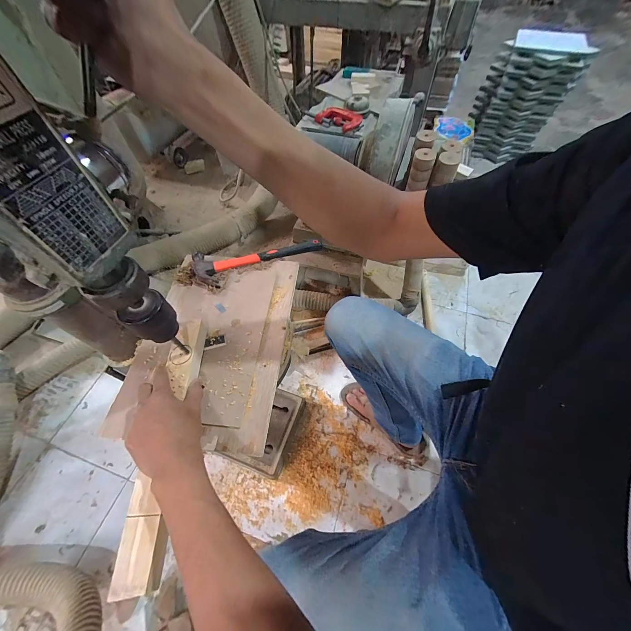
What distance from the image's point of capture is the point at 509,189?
0.755ft

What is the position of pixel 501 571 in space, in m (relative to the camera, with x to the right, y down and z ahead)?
(0.244, 0.336, 0.355)

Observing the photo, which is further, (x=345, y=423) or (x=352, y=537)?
(x=345, y=423)

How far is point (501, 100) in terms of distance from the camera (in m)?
1.385

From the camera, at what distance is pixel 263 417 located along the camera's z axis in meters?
0.408

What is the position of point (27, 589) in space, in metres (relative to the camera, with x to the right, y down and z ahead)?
(-0.642, 0.612, 0.604)

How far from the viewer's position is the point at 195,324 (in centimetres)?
44.7

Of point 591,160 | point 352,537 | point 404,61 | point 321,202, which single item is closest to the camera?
point 591,160

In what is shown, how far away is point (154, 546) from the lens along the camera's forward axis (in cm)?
29.3

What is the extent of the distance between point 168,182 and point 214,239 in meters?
0.619

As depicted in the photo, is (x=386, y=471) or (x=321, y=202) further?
(x=386, y=471)

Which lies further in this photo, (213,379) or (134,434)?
(213,379)

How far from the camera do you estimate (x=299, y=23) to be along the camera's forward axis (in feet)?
3.526

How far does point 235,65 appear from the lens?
1.258 m

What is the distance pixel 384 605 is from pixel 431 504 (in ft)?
0.488

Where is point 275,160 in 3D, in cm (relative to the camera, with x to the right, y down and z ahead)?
(-3.8, -14.8, 25.8)

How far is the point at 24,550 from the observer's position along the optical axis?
692 mm

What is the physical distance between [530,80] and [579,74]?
21.1cm

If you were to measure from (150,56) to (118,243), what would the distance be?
5.57 inches

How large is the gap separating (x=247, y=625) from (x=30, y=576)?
824 millimetres

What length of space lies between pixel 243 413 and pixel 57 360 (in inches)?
36.08

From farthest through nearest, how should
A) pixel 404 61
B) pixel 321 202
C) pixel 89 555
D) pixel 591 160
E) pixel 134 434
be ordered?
1. pixel 404 61
2. pixel 89 555
3. pixel 134 434
4. pixel 321 202
5. pixel 591 160

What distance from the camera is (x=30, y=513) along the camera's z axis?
2.406 ft
